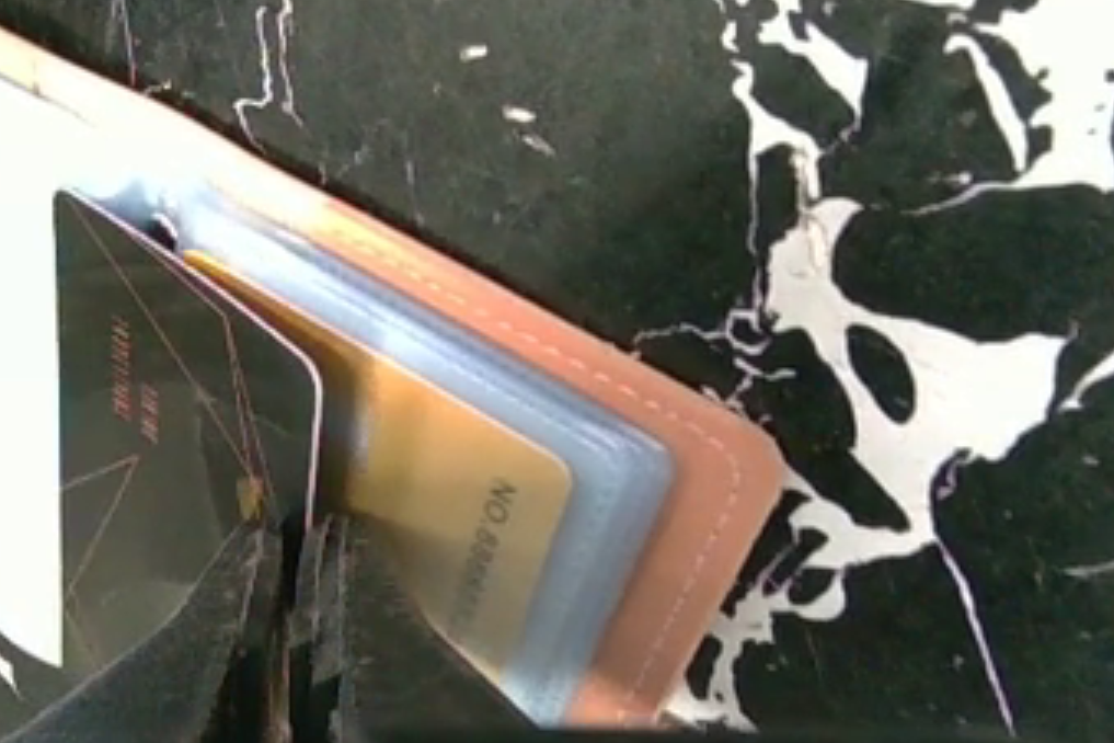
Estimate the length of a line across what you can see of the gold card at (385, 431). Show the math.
Real size ≈ 5.3 cm
Endpoints: (210, 256), (538, 584)
Apparent size = √((538 − 210)² + (584 − 256)²) = 464 px
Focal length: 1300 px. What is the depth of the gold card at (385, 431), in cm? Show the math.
Depth = focal length × real size ÷ apparent size = 1300 × 5.3 ÷ 464 = 14.8 cm
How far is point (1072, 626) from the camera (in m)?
0.118
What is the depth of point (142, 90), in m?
0.159
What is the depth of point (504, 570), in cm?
14.2
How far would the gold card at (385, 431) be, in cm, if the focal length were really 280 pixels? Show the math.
Depth = focal length × real size ÷ apparent size = 280 × 5.3 ÷ 464 = 3.2 cm
